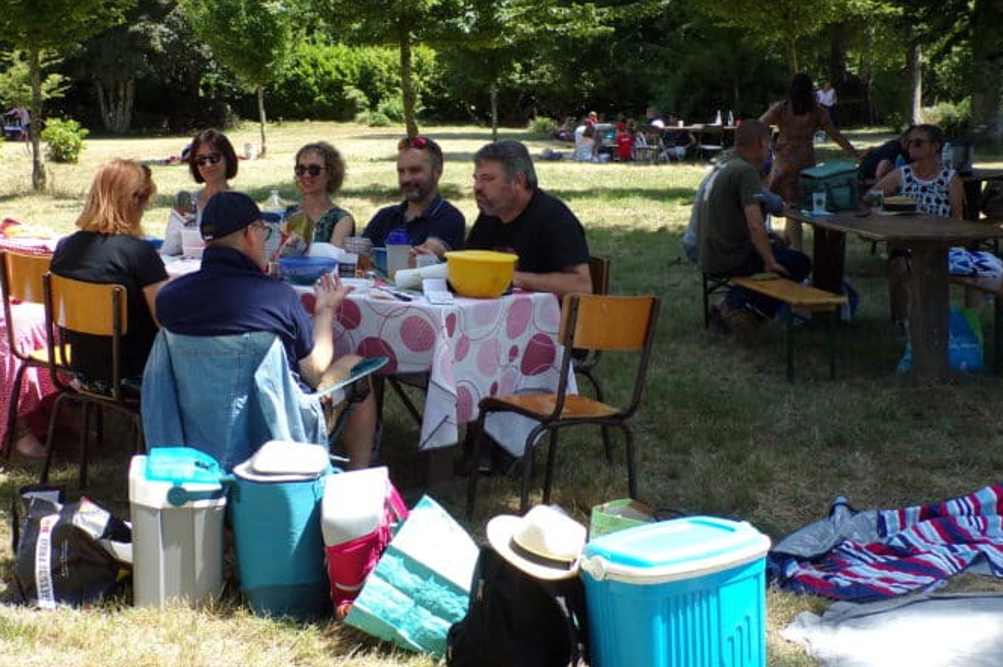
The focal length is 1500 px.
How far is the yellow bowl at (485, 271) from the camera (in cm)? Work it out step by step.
Edge pixels: (446, 274), (515, 274)
True span ≈ 25.1 cm
Span in the image = 515 − 446 = 69 px
Distance = focal length × true span ÷ span in the image = 1500 × 25.1 ÷ 69 = 545.7 cm
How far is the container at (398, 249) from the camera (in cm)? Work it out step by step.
Edge pixels: (393, 229), (395, 273)
True span ≈ 16.7 cm
Span in the image = √((395 − 393)² + (273 − 229)²) = 44 px
Distance = focal length × true span ÷ span in the image = 1500 × 16.7 ÷ 44 = 569.3 cm
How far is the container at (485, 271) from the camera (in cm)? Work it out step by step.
Edge pixels: (446, 274), (515, 274)
True span ≈ 25.1 cm
Span in the image = 515 − 446 = 69 px
Distance = focal length × true span ÷ span in the image = 1500 × 25.1 ÷ 69 = 545.7 cm
